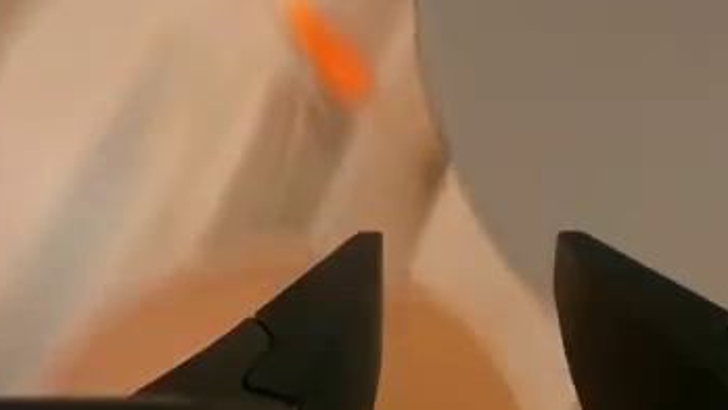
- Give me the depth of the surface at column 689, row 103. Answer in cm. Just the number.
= 31.6
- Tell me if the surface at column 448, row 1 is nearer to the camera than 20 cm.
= no
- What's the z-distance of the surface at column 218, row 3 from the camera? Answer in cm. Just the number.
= 26.9
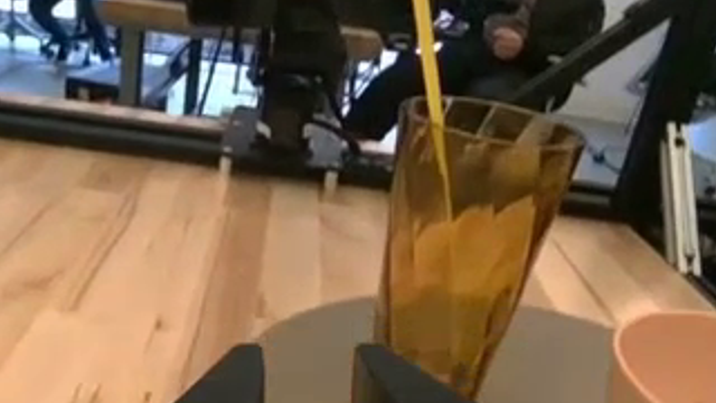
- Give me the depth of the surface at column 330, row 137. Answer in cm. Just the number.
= 77.1
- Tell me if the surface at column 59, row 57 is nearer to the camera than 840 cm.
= yes
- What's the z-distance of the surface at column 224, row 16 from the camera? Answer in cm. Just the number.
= 55.2
